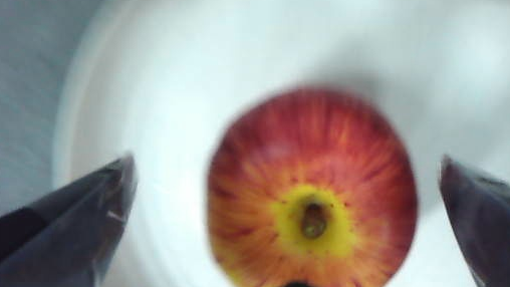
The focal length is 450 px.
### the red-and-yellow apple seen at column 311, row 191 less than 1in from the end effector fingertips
yes

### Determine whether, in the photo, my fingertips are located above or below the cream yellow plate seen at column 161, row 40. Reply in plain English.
In the photo, the fingertips are below the cream yellow plate seen at column 161, row 40.

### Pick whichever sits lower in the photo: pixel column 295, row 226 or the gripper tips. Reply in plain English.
Pixel column 295, row 226 is lower in the photo.

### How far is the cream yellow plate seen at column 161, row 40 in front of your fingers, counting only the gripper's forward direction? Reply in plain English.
The approach depth from the fingertips to the cream yellow plate seen at column 161, row 40 is about 7.3cm.

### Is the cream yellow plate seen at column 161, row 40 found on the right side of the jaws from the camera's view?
no

